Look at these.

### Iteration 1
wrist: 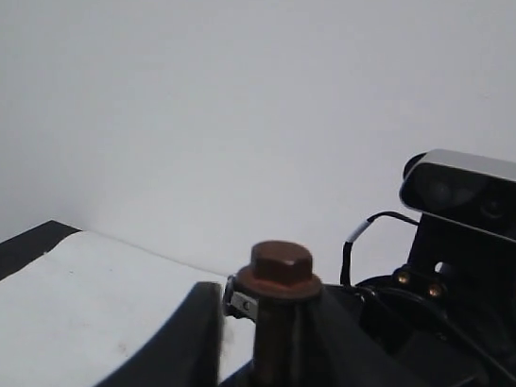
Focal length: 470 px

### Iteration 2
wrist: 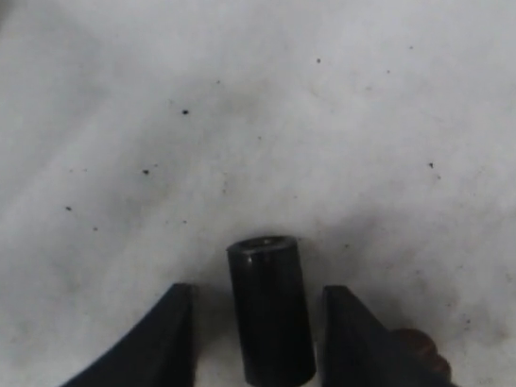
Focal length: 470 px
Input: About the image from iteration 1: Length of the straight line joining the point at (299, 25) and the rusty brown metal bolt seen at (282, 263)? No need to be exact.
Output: Somewhere around 471 mm.
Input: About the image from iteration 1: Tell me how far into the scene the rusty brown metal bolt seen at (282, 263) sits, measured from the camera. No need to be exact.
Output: Approximately 103 mm.
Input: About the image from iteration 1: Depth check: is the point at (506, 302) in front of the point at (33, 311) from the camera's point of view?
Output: Yes.
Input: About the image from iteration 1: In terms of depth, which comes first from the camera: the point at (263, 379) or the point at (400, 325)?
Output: The point at (263, 379).
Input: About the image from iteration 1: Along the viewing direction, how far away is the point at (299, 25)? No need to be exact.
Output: Roughly 524 mm.
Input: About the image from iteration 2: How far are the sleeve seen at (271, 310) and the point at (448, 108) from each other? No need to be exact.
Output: It's about 75 mm.
